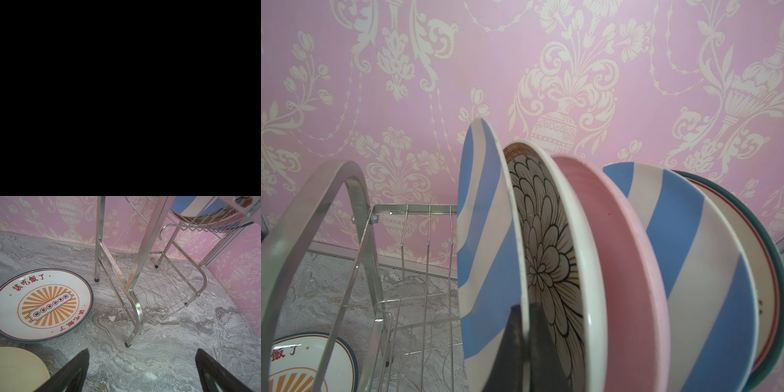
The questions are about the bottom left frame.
Fingertips: closer than 19 cm to the cream plate at x=12, y=365? True or false?
Answer:
False
How much does the wrist need to advance for the fingertips to be even with the sunburst plate at x=37, y=304? A rough figure will do. Reply in plain English.
Answer:
17 cm or so.
Is the sunburst plate at x=37, y=304 found on the right side of the jaws from the camera's view? True or false?
Answer:
False
